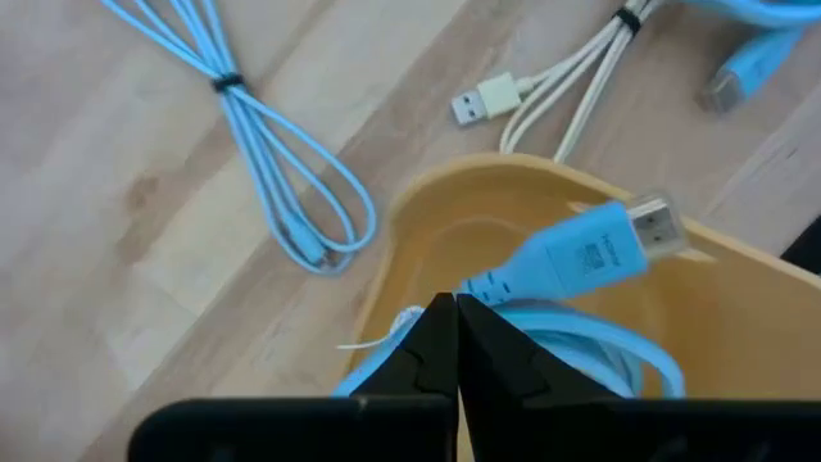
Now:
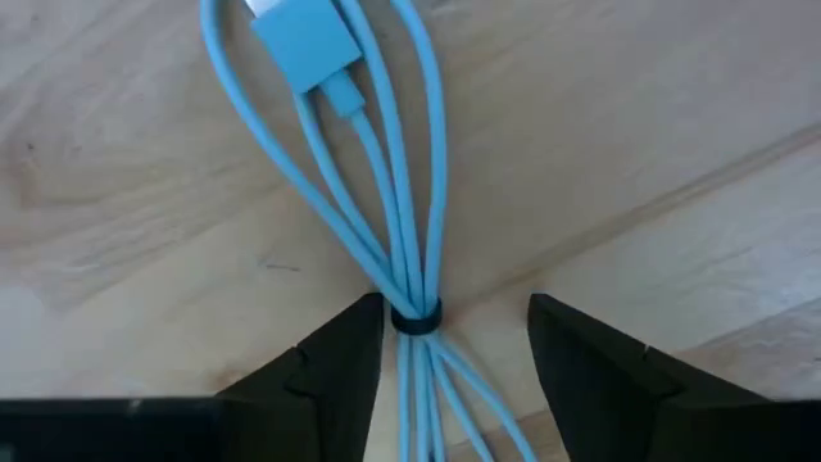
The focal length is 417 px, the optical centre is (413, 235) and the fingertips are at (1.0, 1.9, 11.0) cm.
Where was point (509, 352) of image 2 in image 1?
[304, 105]
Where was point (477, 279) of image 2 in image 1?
[262, 61]
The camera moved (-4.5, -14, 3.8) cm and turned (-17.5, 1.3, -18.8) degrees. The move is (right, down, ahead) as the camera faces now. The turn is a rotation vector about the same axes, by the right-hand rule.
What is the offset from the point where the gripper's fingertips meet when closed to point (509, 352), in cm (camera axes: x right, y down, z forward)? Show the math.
Match in image 1: (304, 105)
Lens distortion: small
Without the rotation = (304, 105) rotated by (17.5, -1.3, 18.8) degrees = (354, -92)
Disparity in y = -92 - 352 = -444 px
Pixels from centre = -92 - 235 = -327 px
Depth = (focal length × move down - pixels from centre × move ahead) / disparity = (417 × (-14) - (-327) × 3.8) / (-444) = (-5838 - (-1242.6)) / (-444) = -4595.4 / (-444) = 10.3 cm
Right of the camera = (x - centre x) × depth / focal length = (509 - 413) × 10.3 / 417 = 2.4 cm
Down from the camera = (y - centre y) × depth / focal length = (352 - 235) × 10.3 / 417 = 2.9 cm
Offset = (right, down, depth) - fingertips = (2.4, 2.9, 10.3) - (1.0, 1.9, 11.0) = (1.4, 1.0, -0.7) cm
Between the fingers? yes
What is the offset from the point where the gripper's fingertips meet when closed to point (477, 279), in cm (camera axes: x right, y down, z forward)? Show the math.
Match in image 1: (262, 61)
Lens distortion: small
Without the rotation = (262, 61) rotated by (17.5, -1.3, 18.8) degrees = (319, -173)
Disparity in y = -173 - 279 = -452 px
Pixels from centre = -173 - 235 = -408 px
Depth = (focal length × move down - pixels from centre × move ahead) / disparity = (417 × (-14) - (-408) × 3.8) / (-452) = (-5838 - (-1550.4)) / (-452) = -4287.6 / (-452) = 9.5 cm
Right of the camera = (x - centre x) × depth / focal length = (477 - 413) × 9.5 / 417 = 1.5 cm
Down from the camera = (y - centre y) × depth / focal length = (279 - 235) × 9.5 / 417 = 1.0 cm
Offset = (right, down, depth) - fingertips = (1.5, 1.0, 9.5) - (1.0, 1.9, 11.0) = (0.5, -0.9, -1.5) cm
Between the fingers? maybe
